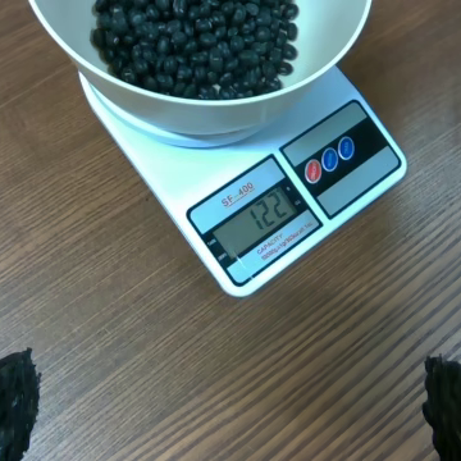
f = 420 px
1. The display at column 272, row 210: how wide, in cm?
~2 cm.
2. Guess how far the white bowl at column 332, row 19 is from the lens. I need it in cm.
~23 cm.
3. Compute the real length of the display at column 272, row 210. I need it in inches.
~2 in.
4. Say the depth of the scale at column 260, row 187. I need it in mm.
~257 mm.
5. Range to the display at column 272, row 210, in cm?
~26 cm.
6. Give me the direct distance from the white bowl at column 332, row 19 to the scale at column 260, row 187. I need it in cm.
~10 cm.
